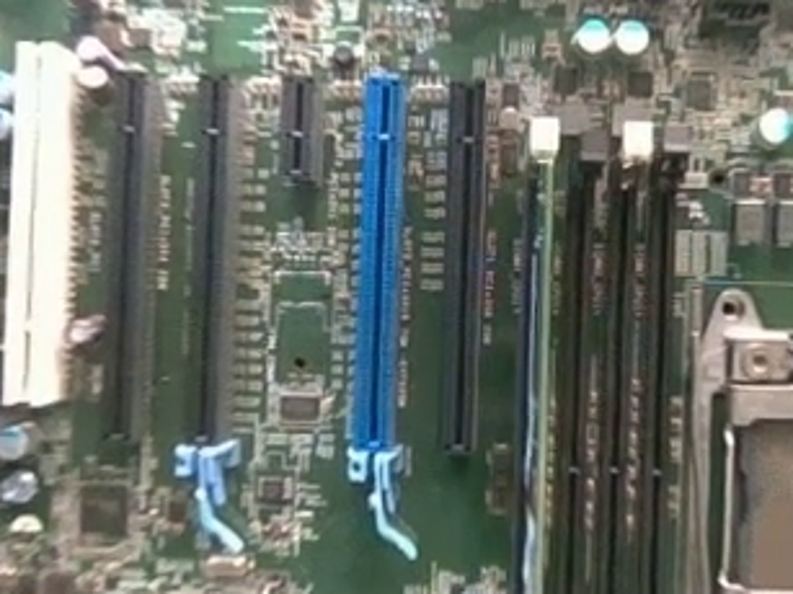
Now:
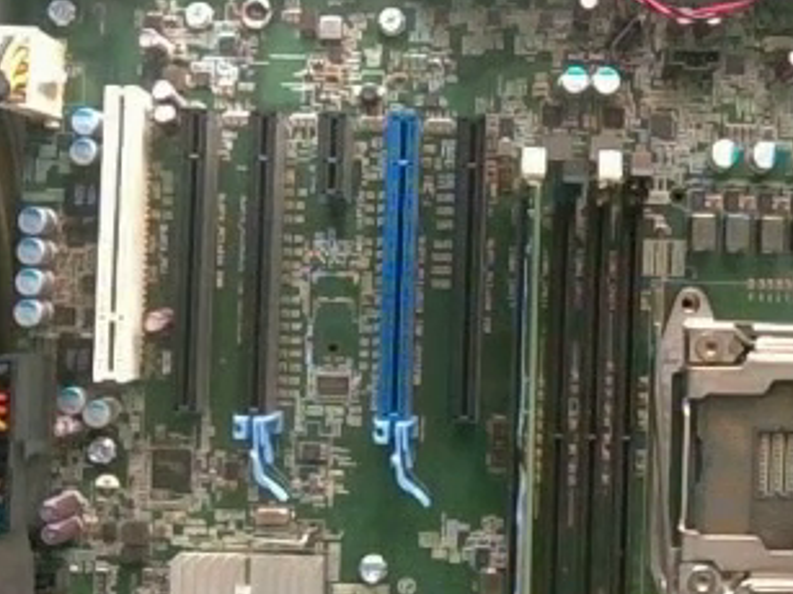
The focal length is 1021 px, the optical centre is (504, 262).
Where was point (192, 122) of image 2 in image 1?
[128, 88]
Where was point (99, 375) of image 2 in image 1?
[10, 397]
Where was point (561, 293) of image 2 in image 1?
[577, 296]
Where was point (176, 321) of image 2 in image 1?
[108, 330]
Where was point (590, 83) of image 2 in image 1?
[612, 41]
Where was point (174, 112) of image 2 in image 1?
[106, 76]
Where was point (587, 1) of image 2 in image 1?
out of view
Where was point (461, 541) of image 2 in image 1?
out of view
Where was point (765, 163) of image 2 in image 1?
out of view
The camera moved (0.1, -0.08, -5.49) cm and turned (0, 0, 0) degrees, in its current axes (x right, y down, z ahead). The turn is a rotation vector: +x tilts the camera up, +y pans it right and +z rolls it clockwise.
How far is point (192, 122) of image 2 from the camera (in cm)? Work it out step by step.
Same point in image 1: (128, 88)
Lens distortion: small
With the camera's turn undone = (128, 88) rotated by (0, 0, 0) degrees = (128, 88)
Shift in x = 128 - 192 = -64 px
Pixels from centre = 128 - 504 = -376 px
Depth = (focal length * move right - pixels from centre * move ahead) / shift = (1021 * 0.1 - (-376) * (-5.49)) / (-64) = (102.1 - 2064.24) / (-64) = -1962.14 / (-64) = 30.7 cm
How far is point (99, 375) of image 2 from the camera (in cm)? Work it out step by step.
Same point in image 1: (10, 397)
Lens distortion: small
With the camera's turn undone = (10, 397) rotated by (0, 0, 0) degrees = (10, 397)
Shift in x = 10 - 99 = -89 px
Pixels from centre = 10 - 504 = -494 px
Depth = (focal length * move right - pixels from centre * move ahead) / shift = (1021 * 0.1 - (-494) * (-5.49)) / (-89) = (102.1 - 2712.06) / (-89) = -2609.96 / (-89) = 29.3 cm
